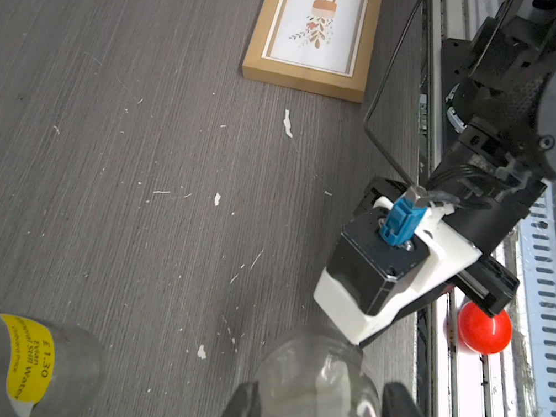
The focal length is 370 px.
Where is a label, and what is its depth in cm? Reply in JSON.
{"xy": [31, 368], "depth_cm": 22.1}
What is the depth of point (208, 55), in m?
0.440
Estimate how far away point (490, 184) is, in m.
0.196
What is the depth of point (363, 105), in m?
0.427
